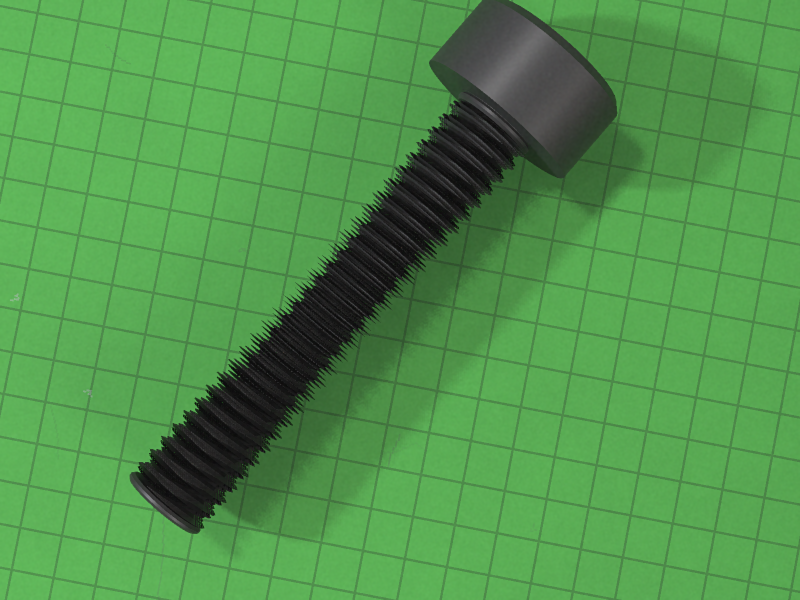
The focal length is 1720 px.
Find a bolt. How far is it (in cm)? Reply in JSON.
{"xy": [489, 125], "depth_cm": 35.8}
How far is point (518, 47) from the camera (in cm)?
34.9
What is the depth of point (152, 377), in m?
0.384
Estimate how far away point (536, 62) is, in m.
0.348
